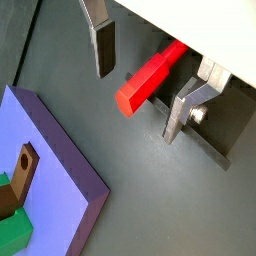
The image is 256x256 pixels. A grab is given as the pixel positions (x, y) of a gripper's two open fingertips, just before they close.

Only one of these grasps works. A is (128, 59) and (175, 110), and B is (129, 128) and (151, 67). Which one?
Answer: A

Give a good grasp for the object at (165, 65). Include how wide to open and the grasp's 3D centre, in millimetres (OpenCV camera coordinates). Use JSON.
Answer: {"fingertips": [[132, 72], [162, 104]], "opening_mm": 41, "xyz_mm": [22, -31, 158]}

